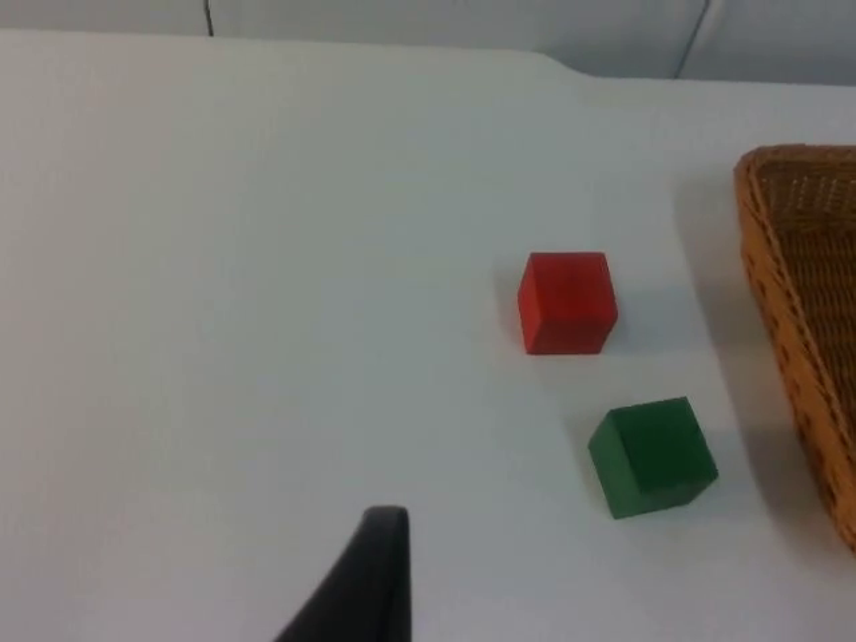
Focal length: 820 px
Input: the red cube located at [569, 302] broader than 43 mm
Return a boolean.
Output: true
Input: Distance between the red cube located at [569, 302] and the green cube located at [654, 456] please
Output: 106 mm
